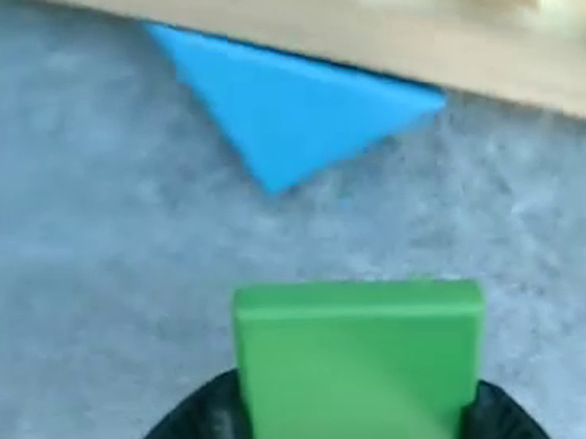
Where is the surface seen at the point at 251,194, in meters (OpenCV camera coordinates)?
(-0.008, -0.005, 0.139)

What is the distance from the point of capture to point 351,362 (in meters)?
0.109

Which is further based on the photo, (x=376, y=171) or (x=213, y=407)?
(x=376, y=171)

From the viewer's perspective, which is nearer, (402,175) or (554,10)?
(554,10)

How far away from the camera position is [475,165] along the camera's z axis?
133mm

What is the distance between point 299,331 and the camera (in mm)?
106

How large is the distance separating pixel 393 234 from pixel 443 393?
39 millimetres

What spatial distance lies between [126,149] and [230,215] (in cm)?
2.2

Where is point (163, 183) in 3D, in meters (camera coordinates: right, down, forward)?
(-0.024, -0.007, 0.138)

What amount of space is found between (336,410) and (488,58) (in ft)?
0.204

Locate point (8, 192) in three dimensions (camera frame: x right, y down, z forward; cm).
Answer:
(-5.1, -0.5, 14.1)

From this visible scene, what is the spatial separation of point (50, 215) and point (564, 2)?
98mm

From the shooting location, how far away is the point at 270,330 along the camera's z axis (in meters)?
0.106

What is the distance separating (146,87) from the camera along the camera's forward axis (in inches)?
5.06

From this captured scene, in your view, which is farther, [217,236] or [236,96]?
[217,236]

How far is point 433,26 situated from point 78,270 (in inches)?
3.28

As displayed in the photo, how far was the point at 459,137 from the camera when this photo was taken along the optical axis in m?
0.130

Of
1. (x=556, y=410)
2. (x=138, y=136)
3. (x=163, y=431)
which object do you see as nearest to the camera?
(x=163, y=431)

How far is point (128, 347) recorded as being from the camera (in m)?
0.160

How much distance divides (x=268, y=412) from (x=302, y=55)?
0.058m

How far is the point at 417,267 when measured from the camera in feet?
0.478

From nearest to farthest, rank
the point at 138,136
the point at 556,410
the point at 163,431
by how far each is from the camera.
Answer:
the point at 163,431, the point at 138,136, the point at 556,410

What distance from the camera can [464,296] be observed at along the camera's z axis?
0.104 meters
